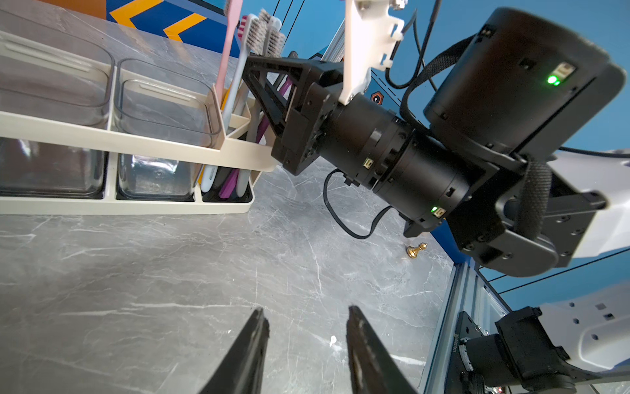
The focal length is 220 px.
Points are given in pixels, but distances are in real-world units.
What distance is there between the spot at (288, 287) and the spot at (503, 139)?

10 in

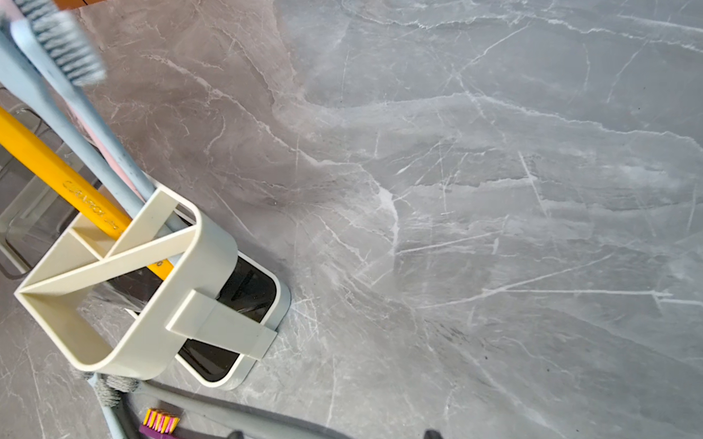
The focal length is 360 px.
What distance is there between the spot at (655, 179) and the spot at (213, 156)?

13 in

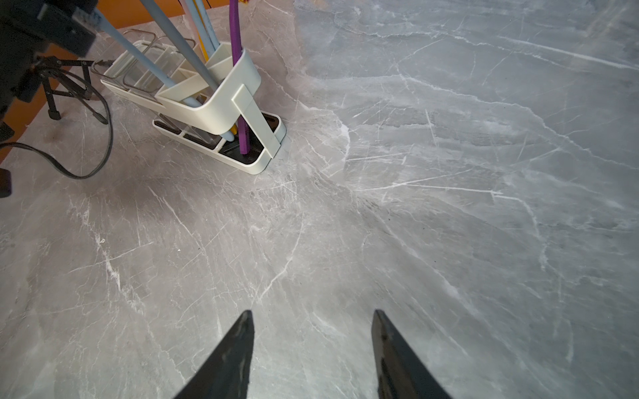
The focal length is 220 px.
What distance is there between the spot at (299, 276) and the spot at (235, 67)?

8 in

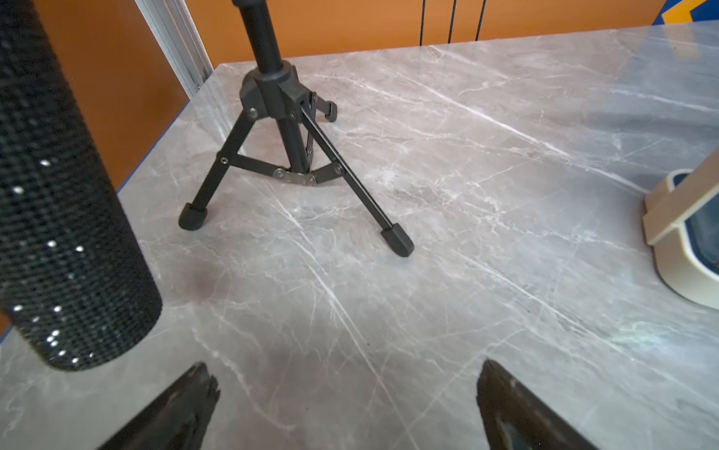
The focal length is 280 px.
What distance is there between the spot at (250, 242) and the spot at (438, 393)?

6 in

